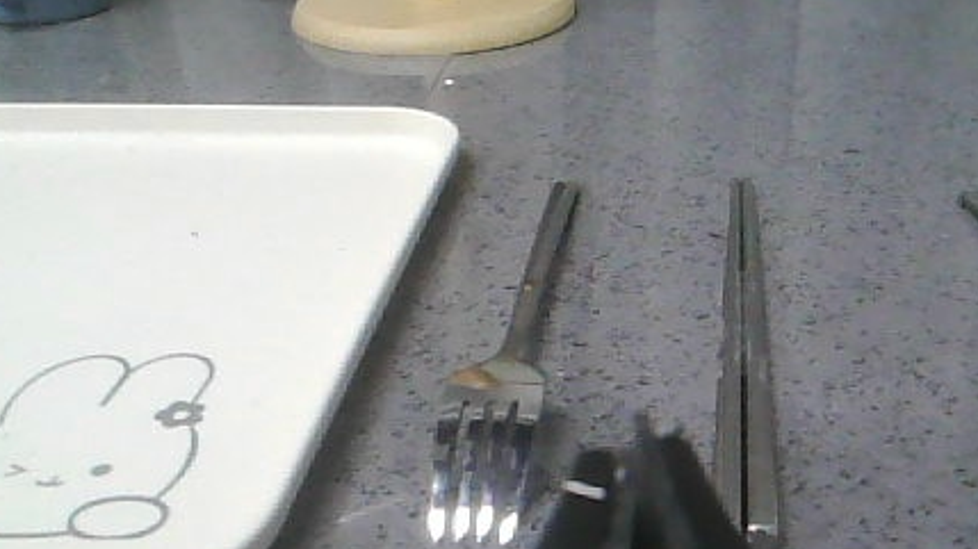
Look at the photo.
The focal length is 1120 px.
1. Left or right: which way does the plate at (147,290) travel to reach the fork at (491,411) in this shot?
right
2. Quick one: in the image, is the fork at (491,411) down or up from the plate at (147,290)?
down
